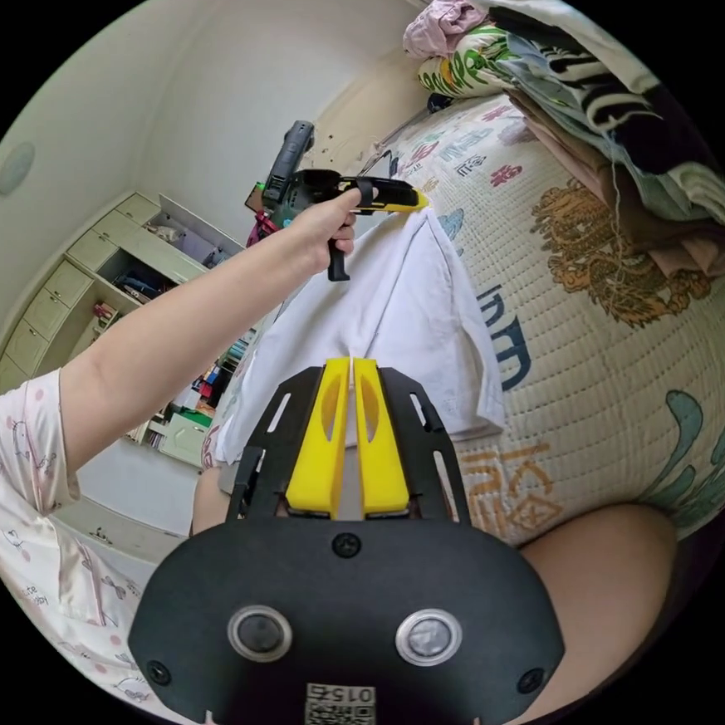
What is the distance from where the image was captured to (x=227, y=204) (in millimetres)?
2365

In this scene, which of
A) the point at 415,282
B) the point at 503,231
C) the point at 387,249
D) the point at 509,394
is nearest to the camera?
the point at 509,394

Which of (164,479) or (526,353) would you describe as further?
(164,479)

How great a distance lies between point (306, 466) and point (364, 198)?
342mm

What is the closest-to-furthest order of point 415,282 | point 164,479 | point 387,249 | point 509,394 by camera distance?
point 509,394, point 415,282, point 387,249, point 164,479

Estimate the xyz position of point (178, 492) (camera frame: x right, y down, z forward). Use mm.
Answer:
(-2373, 1701, 2160)

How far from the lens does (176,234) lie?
8.039ft

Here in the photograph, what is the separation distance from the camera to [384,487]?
6.3 cm

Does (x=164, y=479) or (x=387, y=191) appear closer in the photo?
(x=387, y=191)

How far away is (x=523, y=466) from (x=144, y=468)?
3.581 m

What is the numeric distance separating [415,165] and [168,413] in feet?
10.635

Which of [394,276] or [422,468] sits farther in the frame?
[394,276]

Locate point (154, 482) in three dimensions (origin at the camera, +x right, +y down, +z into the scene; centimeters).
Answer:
(-260.8, 152.0, 198.7)

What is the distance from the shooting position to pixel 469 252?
0.774 ft

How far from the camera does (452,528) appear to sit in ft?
0.154

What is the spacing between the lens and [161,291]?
2.293m

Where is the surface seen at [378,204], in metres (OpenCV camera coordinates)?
(0.027, -0.237, 0.309)

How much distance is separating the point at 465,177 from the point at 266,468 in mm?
482

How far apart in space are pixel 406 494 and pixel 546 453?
114 mm

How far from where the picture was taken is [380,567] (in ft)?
0.129

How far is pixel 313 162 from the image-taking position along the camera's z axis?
187.3 centimetres

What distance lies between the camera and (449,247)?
0.267m

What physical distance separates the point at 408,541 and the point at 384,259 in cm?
36.6
